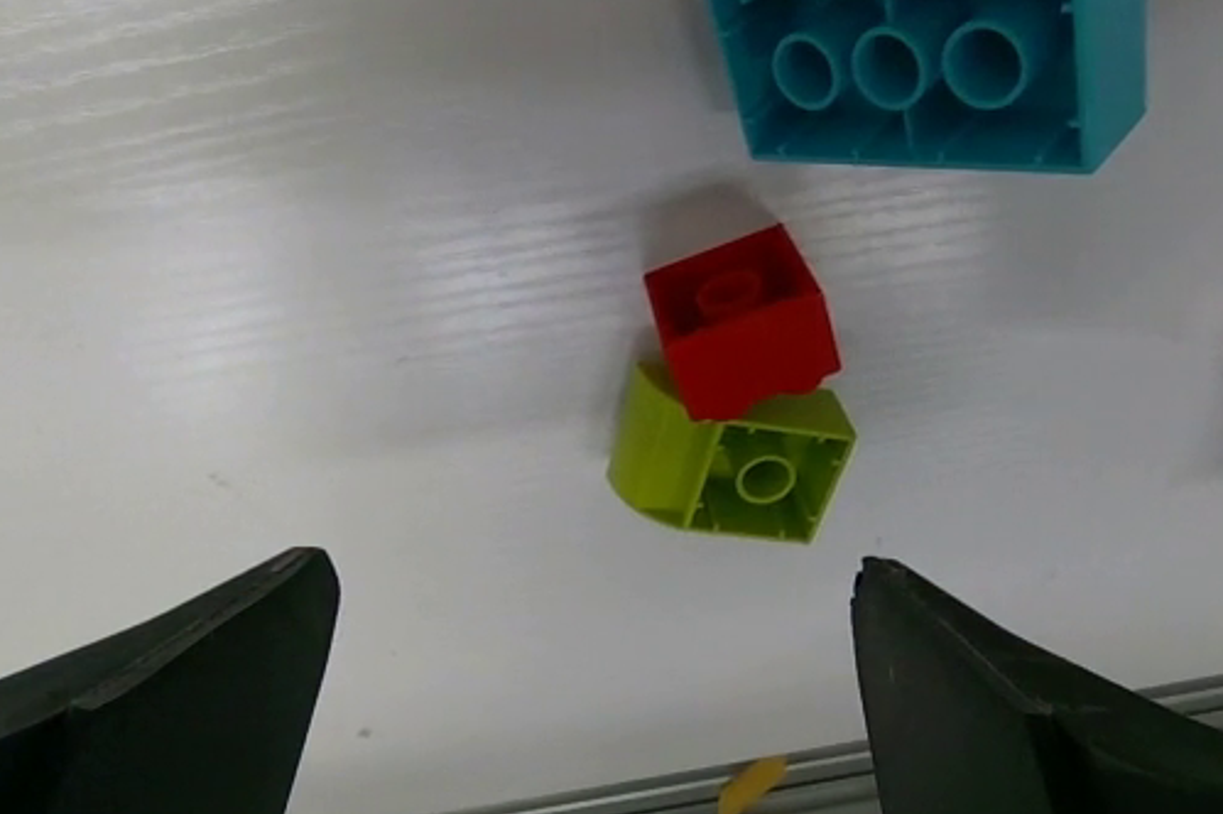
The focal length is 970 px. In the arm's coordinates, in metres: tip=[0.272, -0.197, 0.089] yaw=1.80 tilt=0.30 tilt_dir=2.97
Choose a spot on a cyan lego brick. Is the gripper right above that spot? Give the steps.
Cyan lego brick: at (966, 40)
Going straight down, the gripper lands at: (553, 345)
Offset right in the picture ≈ 0.060 m
Offset up in the picture ≈ 0.071 m
Picture right, in the arm's axes = (cos(yaw), sin(yaw)) = (cos(1.80), sin(1.80)) = (-0.227, 0.974)
Picture up, in the arm's axes = (-sin(yaw), cos(yaw)) = (-0.974, -0.227)
Move = offset right × picture right + offset up × picture up = 0.060 × (-0.227, 0.974) + 0.071 × (-0.974, -0.227) = (-0.083, 0.042) m
New position = tip + move = (0.272, -0.197) + (-0.083, 0.042) = (0.189, -0.155) m
Distance to move = √((-0.083)² + 0.042²) = 0.093 m
Lined up (within 0.02 m)? 0.093 ≥ 0.02, so no
